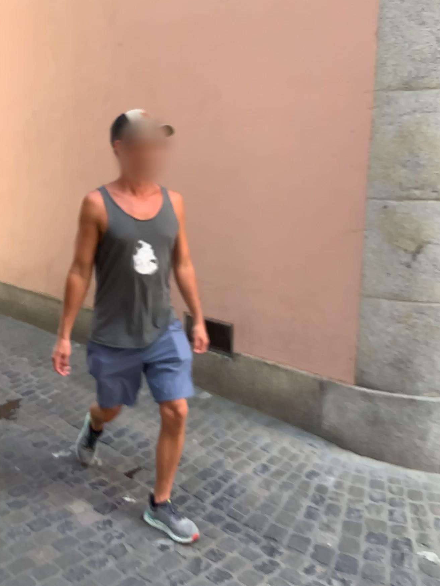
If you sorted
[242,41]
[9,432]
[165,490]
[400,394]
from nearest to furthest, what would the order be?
[165,490], [400,394], [242,41], [9,432]

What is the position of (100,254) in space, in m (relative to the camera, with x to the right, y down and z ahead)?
(-0.51, -0.16, 2.32)

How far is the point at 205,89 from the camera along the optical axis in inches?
132

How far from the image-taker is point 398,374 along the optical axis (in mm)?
2837

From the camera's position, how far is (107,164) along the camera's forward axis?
426 centimetres

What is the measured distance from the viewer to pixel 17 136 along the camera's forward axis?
193 inches

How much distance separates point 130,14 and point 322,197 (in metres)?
2.01

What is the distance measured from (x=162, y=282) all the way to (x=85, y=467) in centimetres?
122

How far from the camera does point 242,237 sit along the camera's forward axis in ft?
11.0

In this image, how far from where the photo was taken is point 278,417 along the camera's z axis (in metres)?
3.36

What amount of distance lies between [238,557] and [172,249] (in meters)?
1.35

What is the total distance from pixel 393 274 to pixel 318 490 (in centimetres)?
115

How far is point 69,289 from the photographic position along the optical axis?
2313 mm

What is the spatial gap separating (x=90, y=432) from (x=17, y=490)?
1.46 feet

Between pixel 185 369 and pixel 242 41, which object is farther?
pixel 242 41

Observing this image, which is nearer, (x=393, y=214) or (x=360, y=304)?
(x=393, y=214)

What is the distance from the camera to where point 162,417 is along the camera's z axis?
242 centimetres

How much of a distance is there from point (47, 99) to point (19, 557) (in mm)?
3684

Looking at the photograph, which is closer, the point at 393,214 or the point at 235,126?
the point at 393,214

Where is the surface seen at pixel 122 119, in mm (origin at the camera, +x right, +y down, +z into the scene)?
(-390, -696, 2172)

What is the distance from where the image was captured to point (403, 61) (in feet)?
8.29

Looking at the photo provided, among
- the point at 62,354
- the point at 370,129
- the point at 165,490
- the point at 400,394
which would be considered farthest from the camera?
the point at 400,394

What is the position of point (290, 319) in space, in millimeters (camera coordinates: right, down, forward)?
(417, 158, 3188)
